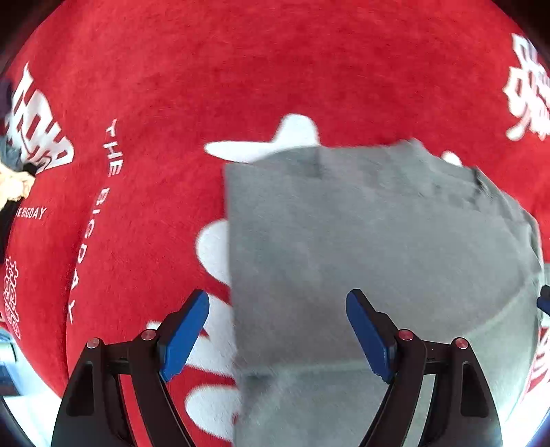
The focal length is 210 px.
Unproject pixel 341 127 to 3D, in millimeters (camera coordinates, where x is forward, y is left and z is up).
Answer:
(215, -76, 122)

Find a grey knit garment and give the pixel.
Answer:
[361,223]

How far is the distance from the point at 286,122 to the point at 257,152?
0.163ft

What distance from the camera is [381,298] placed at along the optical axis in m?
0.160

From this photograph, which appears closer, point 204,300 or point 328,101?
point 204,300

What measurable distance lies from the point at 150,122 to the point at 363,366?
36.7 cm

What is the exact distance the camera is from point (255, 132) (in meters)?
0.222

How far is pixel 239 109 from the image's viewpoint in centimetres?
21.7

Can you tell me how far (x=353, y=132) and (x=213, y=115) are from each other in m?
0.168

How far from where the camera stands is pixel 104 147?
0.793 ft

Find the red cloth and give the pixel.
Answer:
(171, 86)

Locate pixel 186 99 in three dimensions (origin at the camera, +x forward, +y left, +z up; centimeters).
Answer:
(21.2, 11.3, 16.8)

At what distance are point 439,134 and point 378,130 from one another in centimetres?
9.8

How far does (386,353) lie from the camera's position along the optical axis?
0.064m

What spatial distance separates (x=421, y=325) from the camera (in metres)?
0.149

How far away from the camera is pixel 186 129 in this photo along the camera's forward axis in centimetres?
22.7

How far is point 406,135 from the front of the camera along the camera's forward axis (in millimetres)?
211

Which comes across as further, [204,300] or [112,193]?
[112,193]

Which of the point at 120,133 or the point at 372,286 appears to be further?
the point at 120,133
